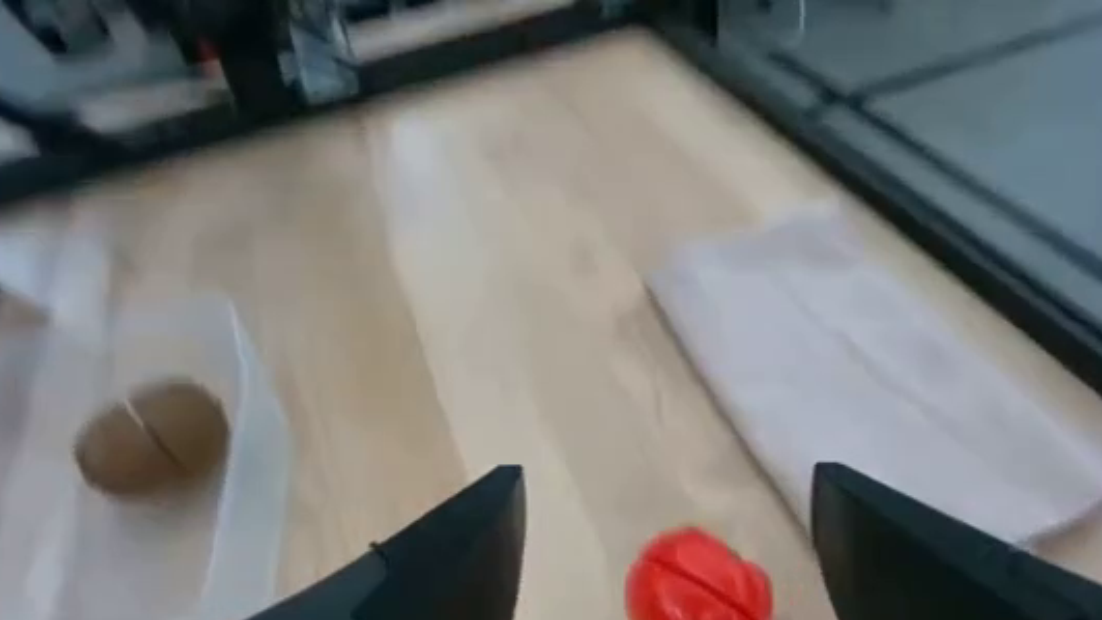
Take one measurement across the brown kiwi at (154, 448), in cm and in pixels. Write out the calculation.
Real size ~ 4.9 cm
Edges: (136, 390), (166, 487)
Size in the image = sqrt((166 - 136)**2 + (487 - 390)**2) = 102 px
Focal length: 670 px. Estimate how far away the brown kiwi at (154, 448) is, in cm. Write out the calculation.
Depth = focal length * real size / size in the image = 670 * 4.9 / 102 = 32.2 cm
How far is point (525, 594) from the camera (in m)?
0.287
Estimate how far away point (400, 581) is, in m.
0.066
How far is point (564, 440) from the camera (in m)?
0.339
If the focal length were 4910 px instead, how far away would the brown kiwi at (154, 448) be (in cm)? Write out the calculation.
Depth = focal length * real size / size in the image = 4910 * 4.9 / 102 = 235.9 cm
